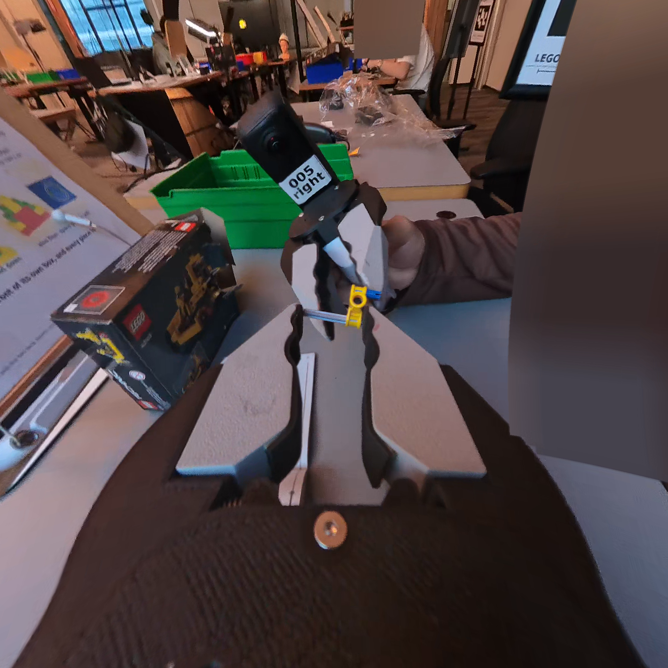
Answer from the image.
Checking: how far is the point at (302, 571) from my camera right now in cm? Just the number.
4.5
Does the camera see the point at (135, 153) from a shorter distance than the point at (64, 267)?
Nope.
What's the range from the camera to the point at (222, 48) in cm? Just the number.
308.5
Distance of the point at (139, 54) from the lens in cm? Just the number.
303.9
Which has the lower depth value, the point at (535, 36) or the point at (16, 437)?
point at (16, 437)
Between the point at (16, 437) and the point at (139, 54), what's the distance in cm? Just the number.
463.5
